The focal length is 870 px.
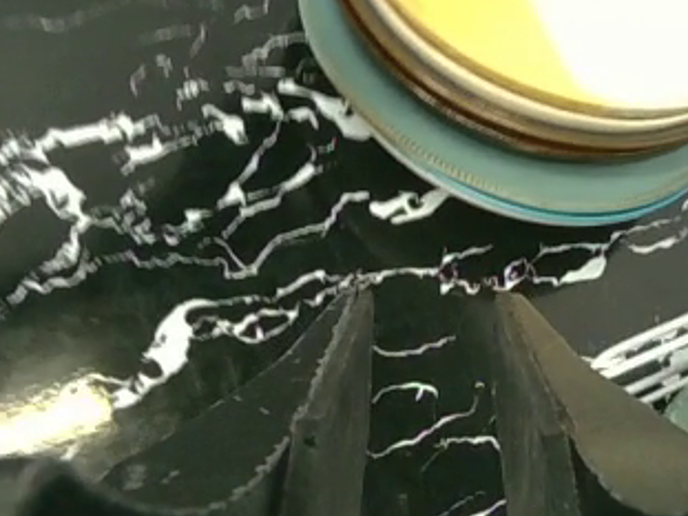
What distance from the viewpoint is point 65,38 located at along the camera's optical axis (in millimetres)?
401

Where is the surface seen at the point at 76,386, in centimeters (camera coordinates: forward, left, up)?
(34.7, 10.1, -4.8)

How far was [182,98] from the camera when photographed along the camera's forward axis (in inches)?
15.76

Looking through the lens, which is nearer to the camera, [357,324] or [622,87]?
[357,324]

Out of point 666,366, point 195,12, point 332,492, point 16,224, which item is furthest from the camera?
point 195,12

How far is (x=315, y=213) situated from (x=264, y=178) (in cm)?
2.8

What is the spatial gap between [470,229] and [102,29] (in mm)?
193

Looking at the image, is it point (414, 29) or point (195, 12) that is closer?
point (414, 29)

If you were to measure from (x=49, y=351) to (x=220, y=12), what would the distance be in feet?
0.582

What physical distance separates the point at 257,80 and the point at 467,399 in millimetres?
175

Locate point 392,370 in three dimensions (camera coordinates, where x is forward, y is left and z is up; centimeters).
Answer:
(36.9, -2.1, -4.7)

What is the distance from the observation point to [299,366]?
0.110 metres

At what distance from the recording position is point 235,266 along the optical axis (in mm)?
374

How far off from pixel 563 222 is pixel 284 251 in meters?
0.120

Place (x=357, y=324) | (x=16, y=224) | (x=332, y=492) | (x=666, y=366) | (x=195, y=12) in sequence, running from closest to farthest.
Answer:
(x=332, y=492), (x=357, y=324), (x=16, y=224), (x=666, y=366), (x=195, y=12)

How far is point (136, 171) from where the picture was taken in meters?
0.383

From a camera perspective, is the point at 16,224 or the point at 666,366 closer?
the point at 16,224

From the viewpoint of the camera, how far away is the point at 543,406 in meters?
0.093

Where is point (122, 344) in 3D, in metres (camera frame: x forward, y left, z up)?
(0.355, 0.086, -0.033)

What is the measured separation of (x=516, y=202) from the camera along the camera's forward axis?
1.140 feet

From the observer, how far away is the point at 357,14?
0.354 metres

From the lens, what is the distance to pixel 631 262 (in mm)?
407

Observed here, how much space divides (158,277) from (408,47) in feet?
0.455
